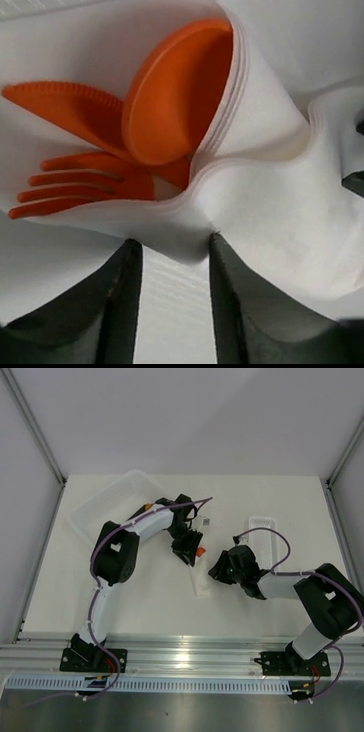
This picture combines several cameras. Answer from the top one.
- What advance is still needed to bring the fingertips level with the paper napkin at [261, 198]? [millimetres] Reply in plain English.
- Along where the gripper points, the separation between its tips and the paper napkin at [261, 198] is 18 millimetres.
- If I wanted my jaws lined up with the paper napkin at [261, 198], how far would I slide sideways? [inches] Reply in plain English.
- The left-right offset of the paper napkin at [261, 198] with respect to the end effector is 1.3 inches right.
